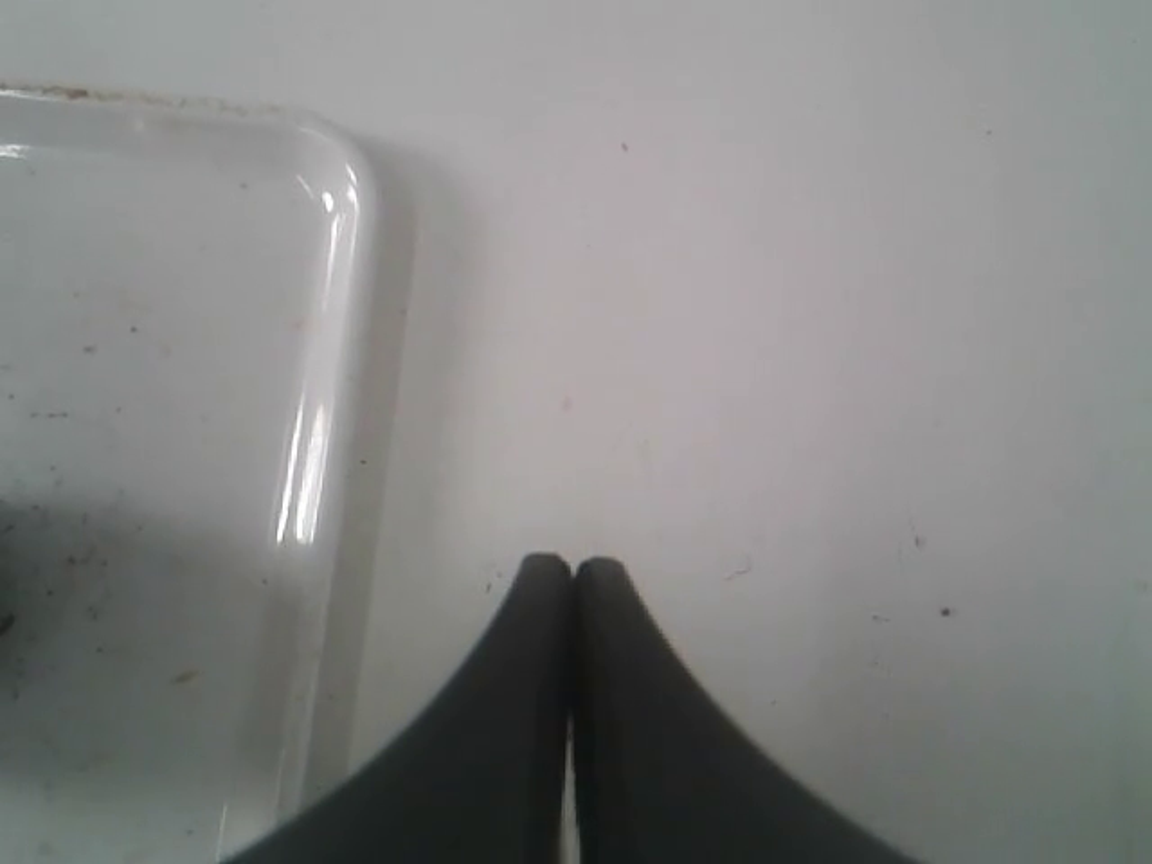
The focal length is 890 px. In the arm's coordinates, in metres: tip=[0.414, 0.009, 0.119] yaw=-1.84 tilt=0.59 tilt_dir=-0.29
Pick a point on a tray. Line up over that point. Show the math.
Tray: pixel (186, 242)
Where the gripper would land: (554, 617)
Offset right in the image: about -0.104 m
Offset up in the image: about 0.100 m
Image right, in the arm's axes = (cos(yaw), sin(yaw)) = (cos(-1.84), sin(-1.84)) = (-0.266, -0.964)
Image up, in the arm's axes = (-sin(yaw), cos(yaw)) = (0.964, -0.266)
Move = offset right * image right + offset up * image up = -0.104 * (-0.266, -0.964) + 0.100 * (0.964, -0.266) = (0.124, 0.074) m
Goal = tip + move = (0.414, 0.009) + (0.124, 0.074) = (0.538, 0.083) m
Length of the move = sqrt(0.124^2 + 0.074^2) = 0.144 m
Lined up before the move (within 0.02 m)? 0.144 >= 0.02, so no
